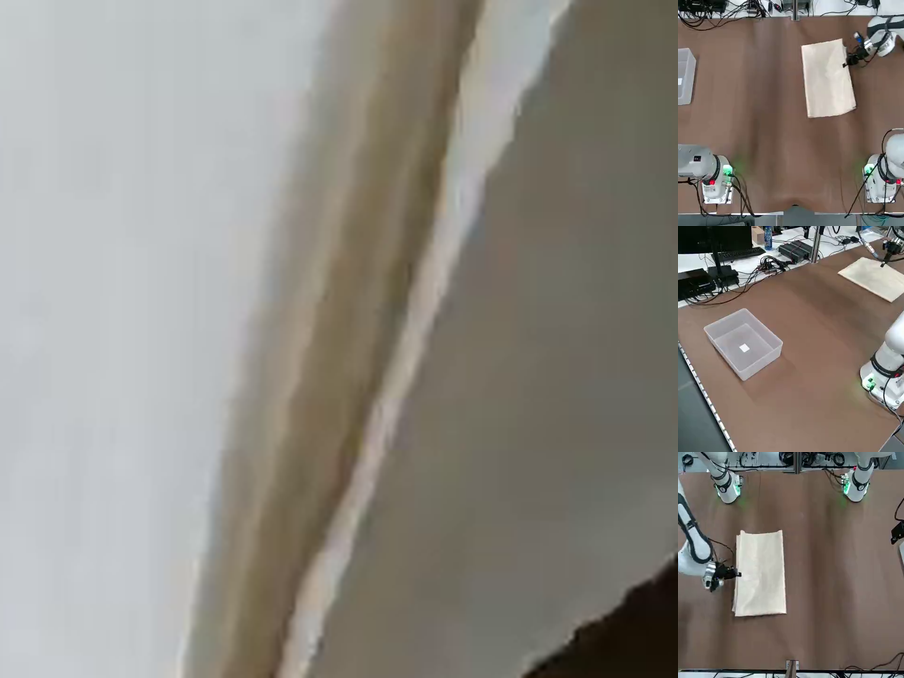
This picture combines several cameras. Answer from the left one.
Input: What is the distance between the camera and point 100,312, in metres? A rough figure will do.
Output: approx. 0.24 metres
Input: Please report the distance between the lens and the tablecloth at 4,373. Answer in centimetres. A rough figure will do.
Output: approx. 25 centimetres
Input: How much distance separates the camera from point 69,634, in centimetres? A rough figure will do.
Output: approx. 24 centimetres
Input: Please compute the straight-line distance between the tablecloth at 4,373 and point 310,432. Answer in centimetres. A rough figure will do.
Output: approx. 13 centimetres
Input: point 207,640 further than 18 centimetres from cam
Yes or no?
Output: no
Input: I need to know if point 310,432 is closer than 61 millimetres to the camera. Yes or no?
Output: no
